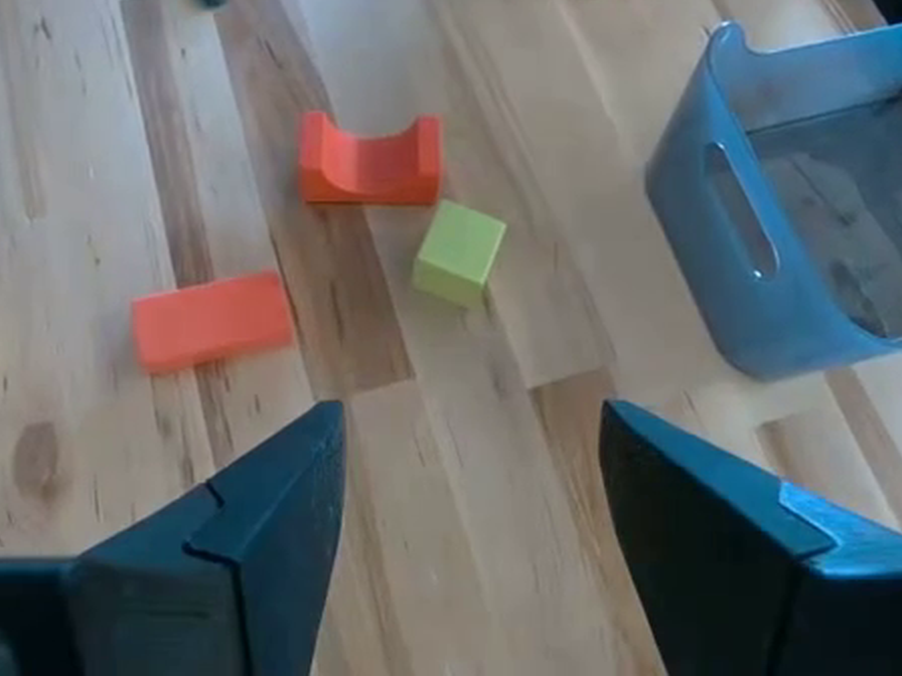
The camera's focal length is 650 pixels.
**Question:** How far away from the viewer does the red block at (x=216, y=320) sit in millimeters?
**Answer:** 264

**Question:** Please estimate the fingertips' distance from the green block at (x=462, y=242). In millimeters, please.
**Answer:** 170

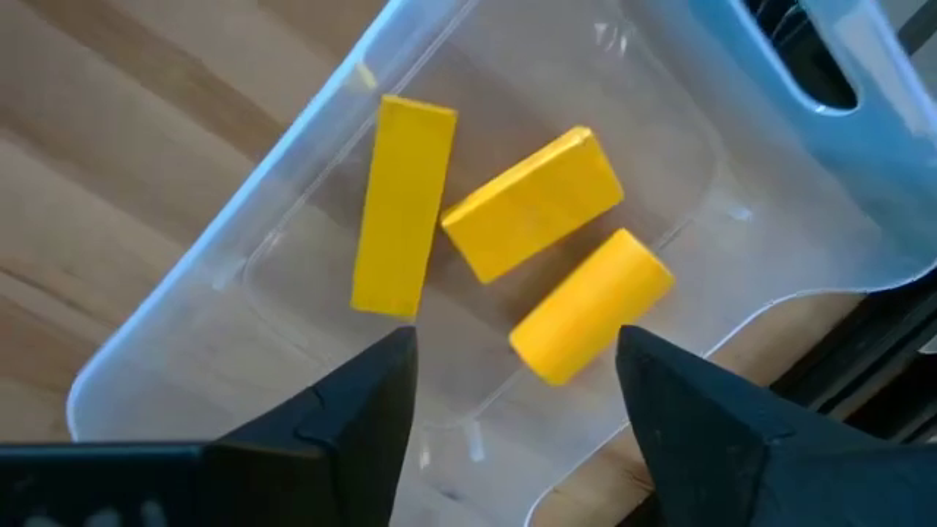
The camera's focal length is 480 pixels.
**Question:** How far away from the viewer does the yellow block at (x=415, y=123) sit in millimeters?
**Answer:** 154

**Question:** Please estimate the fingertips' distance from the yellow bar at (x=620, y=283). In millimeters, please.
**Answer:** 78

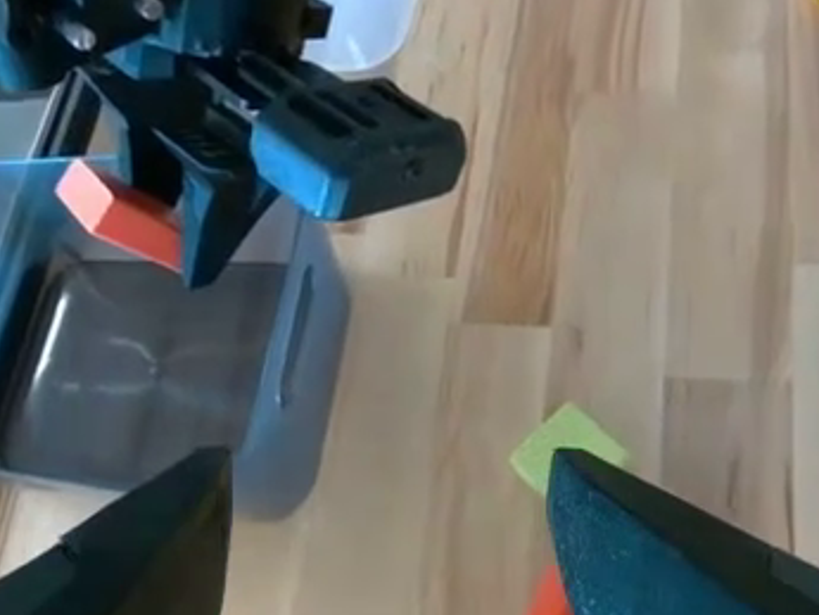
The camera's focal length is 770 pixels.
**Question:** How far away from the viewer does the light green cube sit in millimeters?
**Answer:** 274

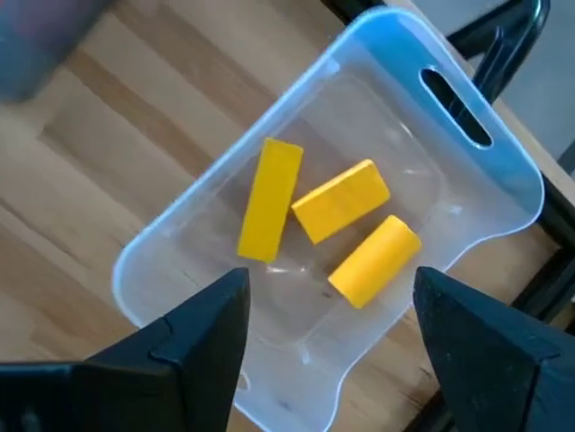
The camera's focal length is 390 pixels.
**Question:** How far away from the viewer does the yellow angled block at (x=280, y=161) sit in millimeters?
**Answer:** 243

